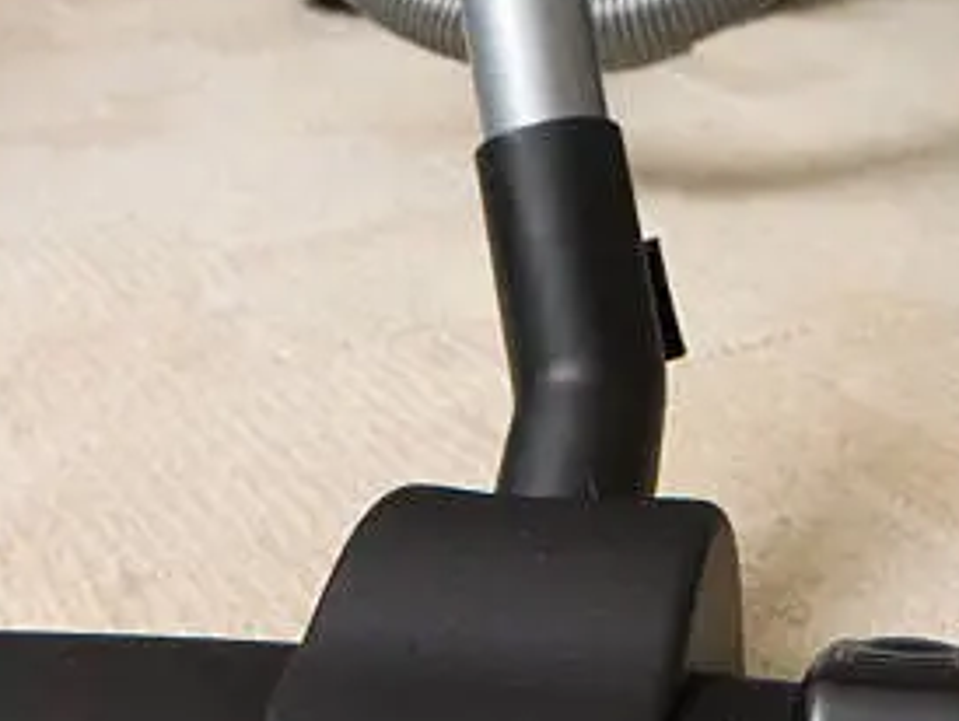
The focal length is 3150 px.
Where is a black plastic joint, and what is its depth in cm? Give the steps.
Position in the image: (575, 313)
Endpoints: (554, 120), (596, 495)
Size in the image = sqrt((596 - 554)^2 + (495 - 120)^2) = 377 px
Real size: about 11.2 cm
Depth = focal length * real size / size in the image = 3150 * 11.2 / 377 = 93.6 cm
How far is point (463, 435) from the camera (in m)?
1.106
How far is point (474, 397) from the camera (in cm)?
113.7
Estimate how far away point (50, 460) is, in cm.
108.9
